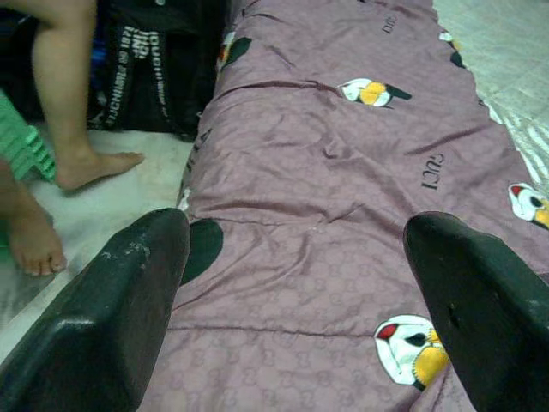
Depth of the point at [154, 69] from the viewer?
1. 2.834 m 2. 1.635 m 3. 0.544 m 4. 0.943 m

4

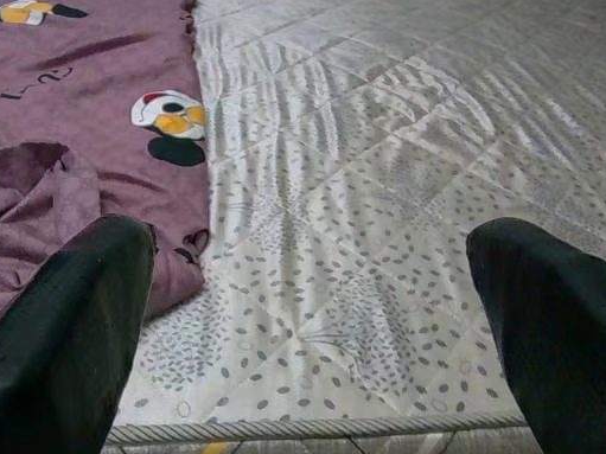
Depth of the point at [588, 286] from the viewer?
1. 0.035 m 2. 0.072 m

2

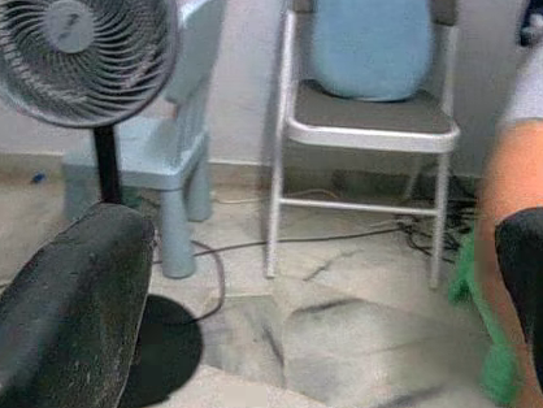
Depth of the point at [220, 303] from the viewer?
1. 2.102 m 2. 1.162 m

2

